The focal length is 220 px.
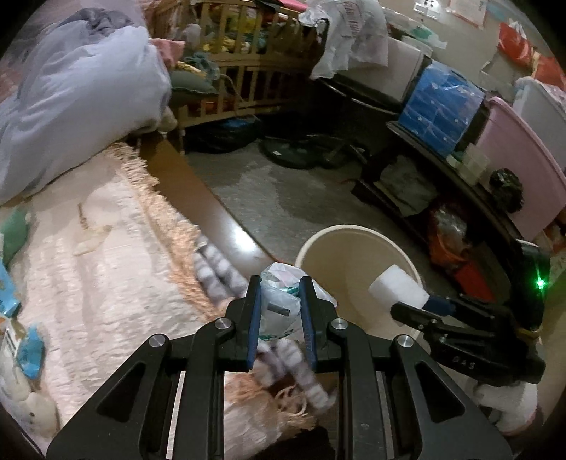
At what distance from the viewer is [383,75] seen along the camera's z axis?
79.6cm

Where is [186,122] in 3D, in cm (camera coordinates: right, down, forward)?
(-42.4, -49.7, 84.3)

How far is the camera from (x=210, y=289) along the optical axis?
18.4 centimetres

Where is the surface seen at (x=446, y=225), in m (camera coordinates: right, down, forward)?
(0.774, -0.028, 0.794)

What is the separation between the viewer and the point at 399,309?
0.169 m

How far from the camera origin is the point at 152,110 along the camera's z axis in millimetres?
274

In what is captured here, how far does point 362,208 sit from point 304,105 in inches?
25.38

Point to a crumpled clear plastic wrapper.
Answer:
(279, 300)

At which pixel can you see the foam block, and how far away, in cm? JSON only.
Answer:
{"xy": [398, 286], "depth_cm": 18.2}

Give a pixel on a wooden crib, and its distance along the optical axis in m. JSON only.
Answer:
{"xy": [240, 64], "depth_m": 0.765}

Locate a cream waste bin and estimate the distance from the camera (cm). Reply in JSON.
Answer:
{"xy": [357, 230], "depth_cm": 41.7}

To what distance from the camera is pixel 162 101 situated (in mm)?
282

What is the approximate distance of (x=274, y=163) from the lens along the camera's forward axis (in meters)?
1.125

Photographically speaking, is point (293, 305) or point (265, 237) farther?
point (265, 237)

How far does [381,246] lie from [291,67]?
1062 millimetres

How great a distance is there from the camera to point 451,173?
635mm

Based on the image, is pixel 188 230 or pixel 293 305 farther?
pixel 188 230

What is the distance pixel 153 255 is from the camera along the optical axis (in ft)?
0.675

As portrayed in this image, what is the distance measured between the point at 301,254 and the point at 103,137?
378mm

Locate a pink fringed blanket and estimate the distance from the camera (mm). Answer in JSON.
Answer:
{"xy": [106, 254], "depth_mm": 191}

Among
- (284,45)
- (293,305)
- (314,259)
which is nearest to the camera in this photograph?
(293,305)

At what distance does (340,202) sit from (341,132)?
1.813ft
